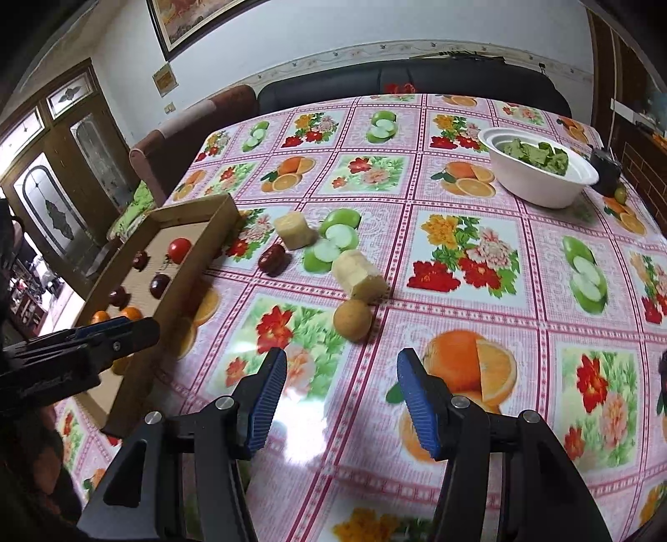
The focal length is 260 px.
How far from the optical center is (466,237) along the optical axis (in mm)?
206

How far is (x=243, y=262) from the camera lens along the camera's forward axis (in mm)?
252

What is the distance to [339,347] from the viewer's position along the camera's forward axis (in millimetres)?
173

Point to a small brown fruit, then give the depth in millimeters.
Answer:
[352,319], 162 millimeters

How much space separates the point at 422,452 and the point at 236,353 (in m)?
0.151

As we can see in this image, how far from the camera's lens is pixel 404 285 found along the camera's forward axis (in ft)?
0.631

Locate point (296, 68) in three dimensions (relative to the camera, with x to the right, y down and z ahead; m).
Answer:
(-0.293, -1.442, 1.213)

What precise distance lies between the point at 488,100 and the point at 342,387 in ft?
1.660

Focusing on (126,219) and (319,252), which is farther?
(126,219)

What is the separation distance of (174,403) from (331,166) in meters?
0.336

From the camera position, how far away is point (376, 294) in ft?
0.594

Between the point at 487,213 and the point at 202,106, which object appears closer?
the point at 487,213

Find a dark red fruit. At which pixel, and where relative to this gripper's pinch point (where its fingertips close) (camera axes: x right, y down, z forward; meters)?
(272, 259), offset (-0.062, -0.061, 0.095)

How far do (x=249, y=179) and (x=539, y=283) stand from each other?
1.317 ft

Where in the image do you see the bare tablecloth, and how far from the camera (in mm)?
[459, 317], 165 mm

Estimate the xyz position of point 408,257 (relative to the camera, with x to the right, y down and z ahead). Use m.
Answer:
(0.057, -0.024, 0.207)

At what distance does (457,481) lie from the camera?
4.4 cm

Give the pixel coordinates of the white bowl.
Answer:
(538,184)

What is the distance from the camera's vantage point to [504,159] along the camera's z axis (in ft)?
0.616

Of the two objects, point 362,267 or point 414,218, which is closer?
point 362,267

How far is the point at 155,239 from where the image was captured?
1.113 ft
